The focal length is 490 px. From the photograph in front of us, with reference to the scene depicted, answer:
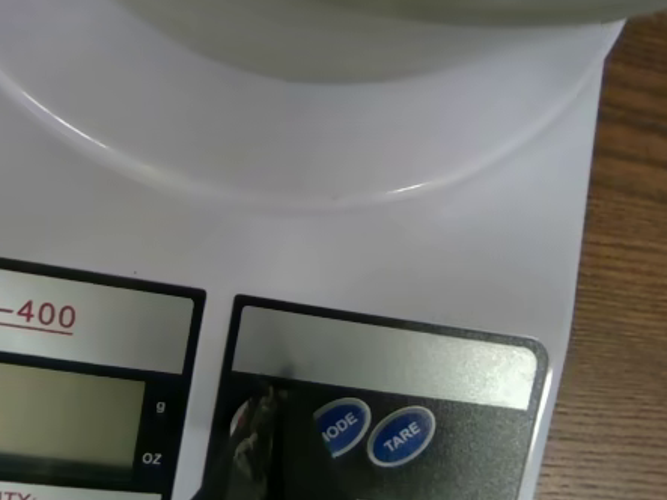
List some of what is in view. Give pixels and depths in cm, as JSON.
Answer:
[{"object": "white scale", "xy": [256, 169], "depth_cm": 9.4}]

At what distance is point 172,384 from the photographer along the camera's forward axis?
0.093 m

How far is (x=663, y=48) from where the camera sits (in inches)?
5.88

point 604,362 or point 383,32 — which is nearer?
point 383,32

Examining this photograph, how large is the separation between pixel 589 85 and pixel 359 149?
2.24 inches

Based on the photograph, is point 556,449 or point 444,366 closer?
point 444,366

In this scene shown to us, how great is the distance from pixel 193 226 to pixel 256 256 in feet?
0.044

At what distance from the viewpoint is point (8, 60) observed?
83mm

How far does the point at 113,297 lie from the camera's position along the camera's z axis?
0.089m

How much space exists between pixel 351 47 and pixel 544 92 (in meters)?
0.043

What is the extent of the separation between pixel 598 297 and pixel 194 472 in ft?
0.372

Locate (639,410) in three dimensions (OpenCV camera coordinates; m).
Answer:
(0.083, 0.044, 0.142)

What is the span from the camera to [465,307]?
10.6cm

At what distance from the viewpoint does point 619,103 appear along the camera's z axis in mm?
144

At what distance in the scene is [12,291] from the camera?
85mm

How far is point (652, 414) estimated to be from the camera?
0.468 feet

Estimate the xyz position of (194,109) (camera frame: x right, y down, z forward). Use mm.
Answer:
(-27, -27, 92)

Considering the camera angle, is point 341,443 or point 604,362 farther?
point 604,362
